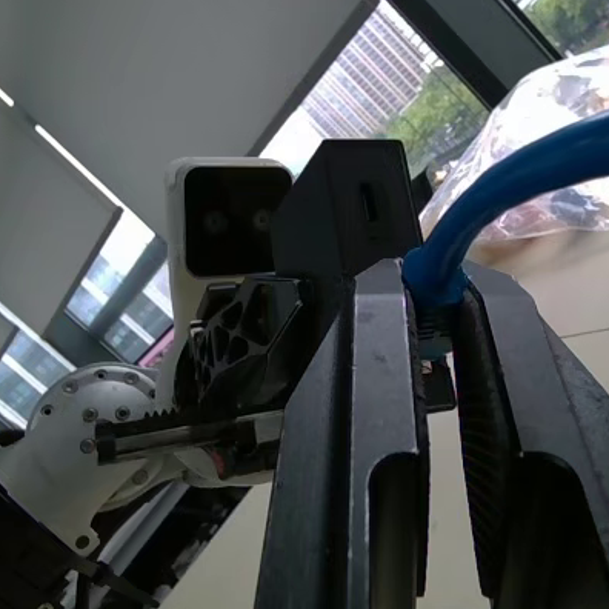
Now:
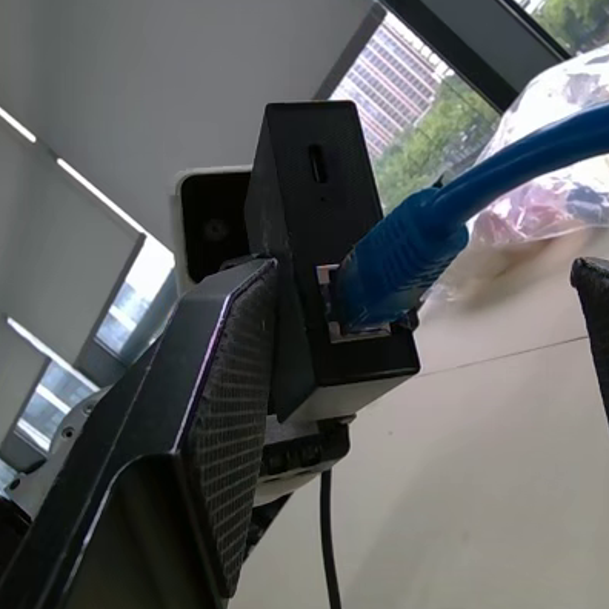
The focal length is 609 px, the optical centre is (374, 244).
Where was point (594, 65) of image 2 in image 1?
[585, 68]
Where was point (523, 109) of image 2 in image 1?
[512, 108]
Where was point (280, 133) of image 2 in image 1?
moved
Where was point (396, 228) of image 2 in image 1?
moved
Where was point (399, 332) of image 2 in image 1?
moved
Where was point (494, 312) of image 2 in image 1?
hidden
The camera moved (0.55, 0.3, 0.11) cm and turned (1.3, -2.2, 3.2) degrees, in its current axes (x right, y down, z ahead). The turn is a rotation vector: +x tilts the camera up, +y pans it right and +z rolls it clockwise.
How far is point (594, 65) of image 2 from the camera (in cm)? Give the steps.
Same point in image 1: (585, 68)
Lens distortion: small
With the camera's turn undone = (585, 68) rotated by (-1.3, 2.2, -3.2) degrees = (600, 68)
Disparity in x = 600 - 594 = 6 px, too small to triangulate
Depth by eye ~ 54.1 cm
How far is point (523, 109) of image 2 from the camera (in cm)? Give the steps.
Same point in image 1: (512, 108)
Lens distortion: small
With the camera's turn undone = (512, 108) rotated by (-1.3, 2.2, -3.2) degrees = (529, 113)
Disparity in x = 529 - 523 = 6 px, too small to triangulate
Depth by eye ~ 59.2 cm
